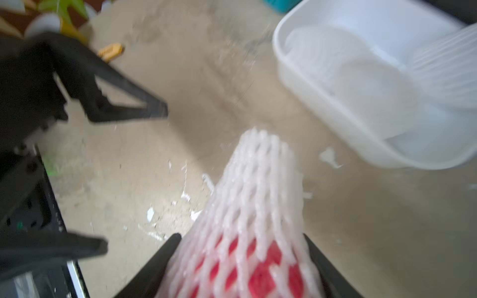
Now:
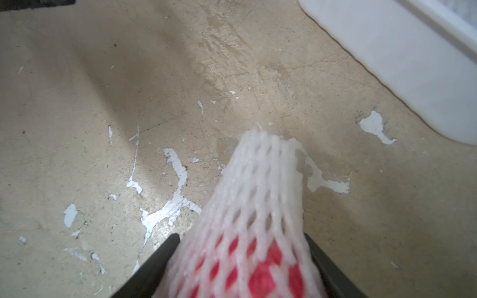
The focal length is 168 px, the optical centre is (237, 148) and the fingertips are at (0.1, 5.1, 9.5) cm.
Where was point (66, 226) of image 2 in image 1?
[148, 220]
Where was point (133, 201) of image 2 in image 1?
[185, 205]
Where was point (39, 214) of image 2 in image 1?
[133, 214]
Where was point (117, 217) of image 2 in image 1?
[177, 215]
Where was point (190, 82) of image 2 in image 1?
[215, 132]
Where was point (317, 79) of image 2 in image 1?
[292, 128]
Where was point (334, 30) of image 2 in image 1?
[300, 99]
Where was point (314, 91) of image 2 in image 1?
[290, 135]
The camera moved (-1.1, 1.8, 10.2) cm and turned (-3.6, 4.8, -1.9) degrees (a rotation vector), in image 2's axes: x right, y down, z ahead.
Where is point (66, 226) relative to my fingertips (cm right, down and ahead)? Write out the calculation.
Same point in image 1: (148, 220)
Lens distortion: small
Corrected for the turn = (148, 220) rotated by (3.6, -4.8, 1.9) degrees = (129, 208)
Parallax in x = 129 - 66 = 63 px
Pixels from centre = 129 - 237 = -108 px
Depth = (focal length · move right - pixels from centre · move ahead) / parallax = (168 · (-1.1) - (-108) · 10.2) / 63 = (-184.8 - (-1101.6)) / 63 = 916.8 / 63 = 14.6 cm
Right of the camera ≈ -14.9 cm
Down from the camera ≈ 6.3 cm
Offset = (right, down, depth) - fingertips = (-14.9, 6.3, 14.6) - (0.1, 5.1, 9.5) = (-15.0, 1.2, 5.1) cm
Between the fingers? no
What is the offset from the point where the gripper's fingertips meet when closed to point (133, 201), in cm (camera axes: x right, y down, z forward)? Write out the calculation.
Same point in image 1: (185, 205)
Lens distortion: small
Corrected for the turn = (185, 205) rotated by (3.6, -4.8, 1.9) degrees = (169, 193)
Parallax in x = 169 - 133 = 36 px
Pixels from centre = 169 - 237 = -68 px
Depth = (focal length · move right - pixels from centre · move ahead) / parallax = (168 · (-1.1) - (-68) · 10.2) / 36 = (-184.8 - (-693.6)) / 36 = 508.8 / 36 = 14.1 cm
Right of the camera ≈ -8.7 cm
Down from the camera ≈ 4.2 cm
Offset = (right, down, depth) - fingertips = (-8.7, 4.2, 14.1) - (0.1, 5.1, 9.5) = (-8.8, -0.9, 4.6) cm
Between the fingers? no
